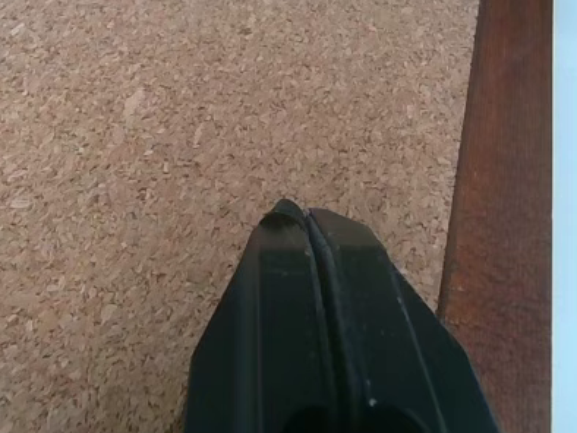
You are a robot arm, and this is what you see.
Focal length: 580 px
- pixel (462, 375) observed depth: 0.067 m
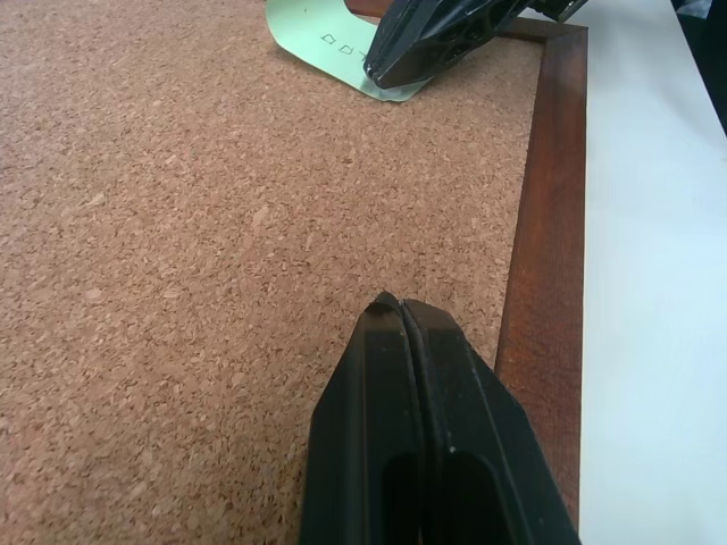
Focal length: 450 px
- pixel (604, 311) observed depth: 0.111 m
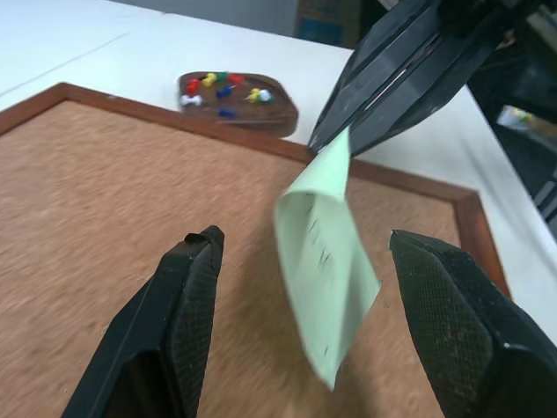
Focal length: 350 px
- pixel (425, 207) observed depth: 0.202 m
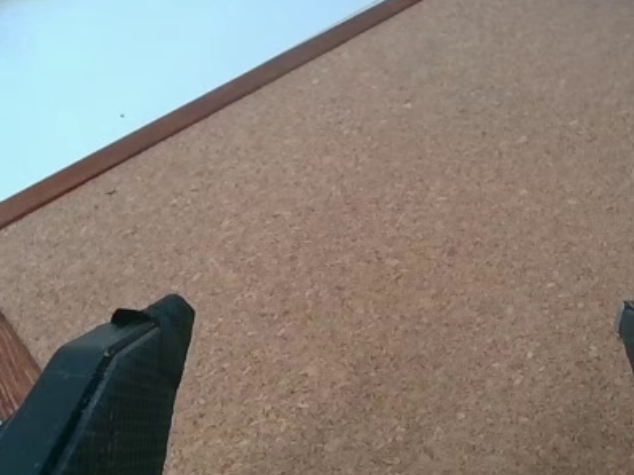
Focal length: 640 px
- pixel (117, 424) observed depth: 0.074 m
